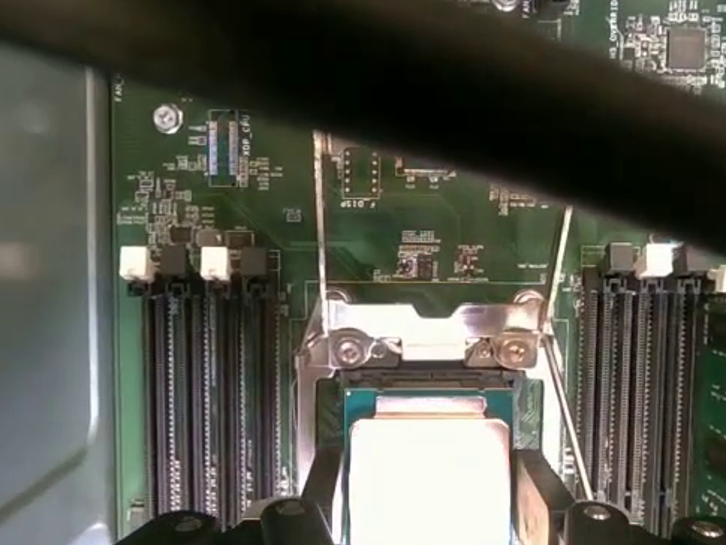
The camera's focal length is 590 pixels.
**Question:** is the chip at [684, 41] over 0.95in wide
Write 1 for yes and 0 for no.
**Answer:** 0

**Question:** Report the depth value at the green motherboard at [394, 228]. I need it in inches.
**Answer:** About 6.6in.

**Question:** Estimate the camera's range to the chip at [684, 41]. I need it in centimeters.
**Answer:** 16.6cm.

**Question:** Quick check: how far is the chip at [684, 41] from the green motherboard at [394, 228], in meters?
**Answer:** It's about 0.098m.

